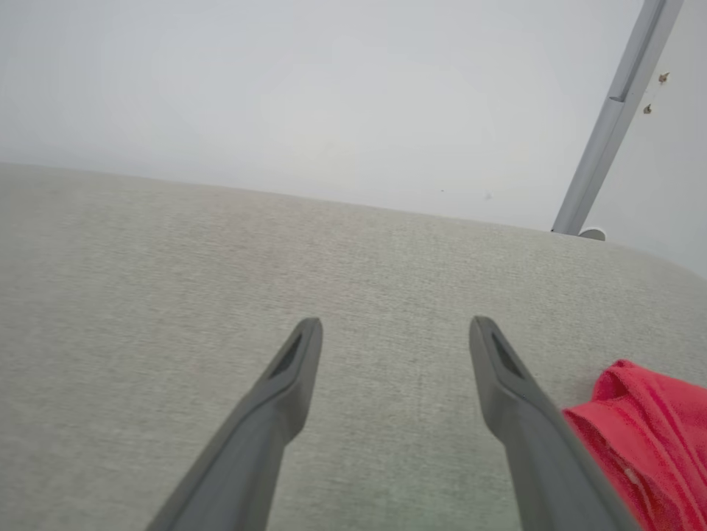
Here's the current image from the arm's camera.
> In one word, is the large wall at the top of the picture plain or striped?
Plain
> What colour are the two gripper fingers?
The two gripper fingers are grey.
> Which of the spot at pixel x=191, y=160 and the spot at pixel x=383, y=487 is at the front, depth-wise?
spot at pixel x=383, y=487
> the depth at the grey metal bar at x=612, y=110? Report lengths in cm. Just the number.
40.7
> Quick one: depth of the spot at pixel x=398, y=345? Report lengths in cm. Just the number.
21.5
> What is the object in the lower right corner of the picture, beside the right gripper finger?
It is a piece of crumpled cloth.
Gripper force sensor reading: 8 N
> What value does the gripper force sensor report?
8 N
